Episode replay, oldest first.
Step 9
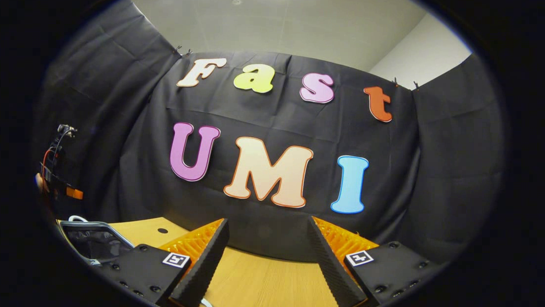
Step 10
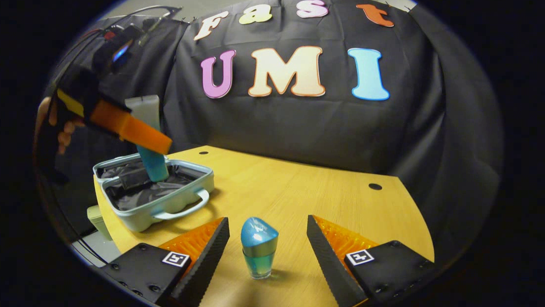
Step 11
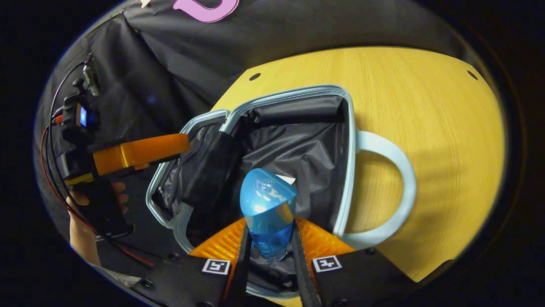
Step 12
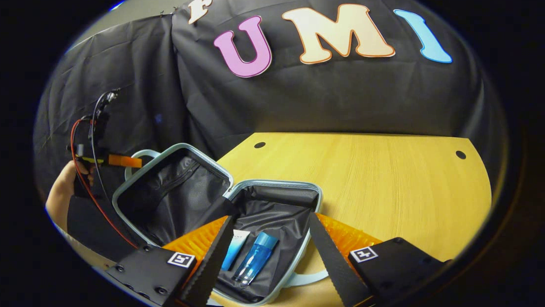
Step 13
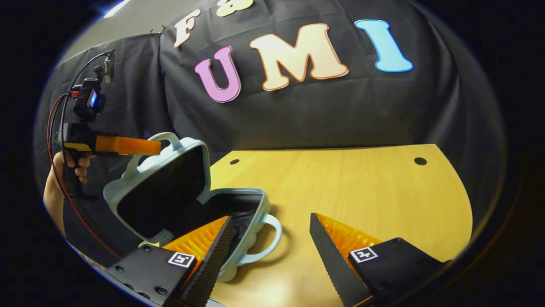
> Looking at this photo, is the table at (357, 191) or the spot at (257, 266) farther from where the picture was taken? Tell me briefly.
It would be the table at (357, 191).
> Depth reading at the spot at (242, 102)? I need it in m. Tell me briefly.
The spot at (242, 102) sits about 0.723 m away.
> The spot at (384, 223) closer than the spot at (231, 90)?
Yes
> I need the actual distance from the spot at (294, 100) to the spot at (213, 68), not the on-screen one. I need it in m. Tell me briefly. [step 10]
0.544 m or so.
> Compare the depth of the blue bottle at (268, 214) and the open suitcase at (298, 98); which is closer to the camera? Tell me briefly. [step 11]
The blue bottle is nearer.
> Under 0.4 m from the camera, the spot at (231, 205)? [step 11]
Yes
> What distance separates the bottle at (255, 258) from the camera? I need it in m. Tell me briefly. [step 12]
0.247 m, roughly.
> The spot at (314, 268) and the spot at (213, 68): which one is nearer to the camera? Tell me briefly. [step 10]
The spot at (314, 268), I think.
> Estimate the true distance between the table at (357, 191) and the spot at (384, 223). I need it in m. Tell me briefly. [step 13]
It comes to 0.154 m.
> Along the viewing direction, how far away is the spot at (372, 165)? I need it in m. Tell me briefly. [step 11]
Close to 0.212 m.
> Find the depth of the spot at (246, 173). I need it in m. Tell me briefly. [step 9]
Looks like 0.667 m.
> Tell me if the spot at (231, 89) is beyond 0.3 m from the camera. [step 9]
Yes
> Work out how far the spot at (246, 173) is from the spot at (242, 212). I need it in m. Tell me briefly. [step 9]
About 0.196 m apart.
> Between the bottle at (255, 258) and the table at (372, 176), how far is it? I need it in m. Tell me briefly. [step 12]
Looks like 0.384 m.
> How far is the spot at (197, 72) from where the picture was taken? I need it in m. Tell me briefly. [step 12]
Close to 0.697 m.
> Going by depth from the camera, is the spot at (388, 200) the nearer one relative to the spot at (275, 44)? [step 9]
Yes
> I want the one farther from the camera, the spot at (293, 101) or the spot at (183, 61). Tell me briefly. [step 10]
I'd go with the spot at (183, 61).
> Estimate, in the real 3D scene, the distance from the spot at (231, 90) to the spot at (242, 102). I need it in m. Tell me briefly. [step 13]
That's roughly 0.092 m.
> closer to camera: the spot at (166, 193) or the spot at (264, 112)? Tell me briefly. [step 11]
The spot at (264, 112) is the nearer one.
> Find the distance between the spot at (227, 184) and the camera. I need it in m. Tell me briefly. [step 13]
0.631 m, roughly.
